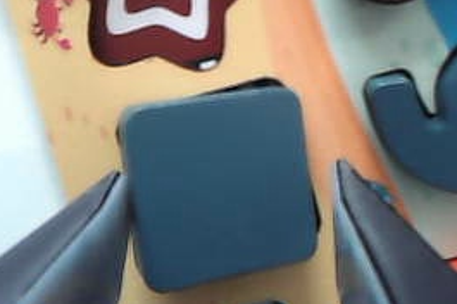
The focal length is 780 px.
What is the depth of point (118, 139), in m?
0.144
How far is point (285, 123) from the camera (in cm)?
12.8
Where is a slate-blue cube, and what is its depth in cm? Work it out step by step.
Location: (218, 159)
Opposite edges: (204, 95), (232, 274)
Size in the image = sqrt((232 - 204)**2 + (274 - 95)**2) = 181 px
Real size ~ 3.0 cm
Distance from the camera = focal length * real size / size in the image = 780 * 3.0 / 181 = 12.9 cm
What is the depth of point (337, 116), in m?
0.154
